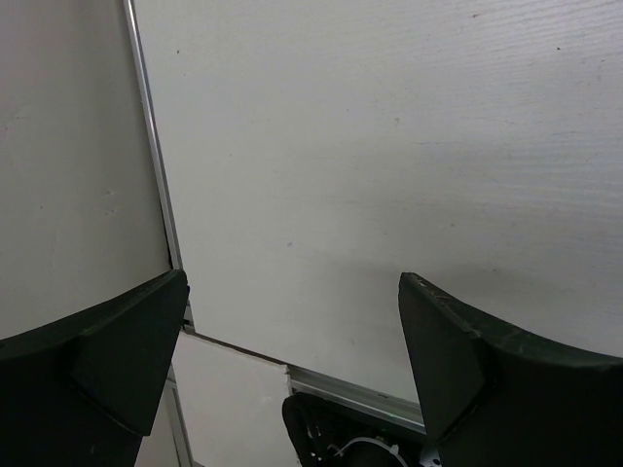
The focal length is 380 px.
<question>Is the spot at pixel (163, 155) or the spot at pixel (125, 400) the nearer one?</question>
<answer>The spot at pixel (125, 400) is the nearer one.</answer>
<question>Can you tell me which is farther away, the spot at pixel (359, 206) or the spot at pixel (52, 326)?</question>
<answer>That's the spot at pixel (359, 206).</answer>
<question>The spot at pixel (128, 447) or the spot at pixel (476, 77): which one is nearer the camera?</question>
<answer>The spot at pixel (128, 447) is in front.</answer>
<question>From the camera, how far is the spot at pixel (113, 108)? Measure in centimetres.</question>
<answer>The depth is 43.9 cm.</answer>
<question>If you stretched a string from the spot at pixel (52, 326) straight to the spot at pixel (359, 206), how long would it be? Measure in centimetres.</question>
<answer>It comes to 24.0 cm.</answer>
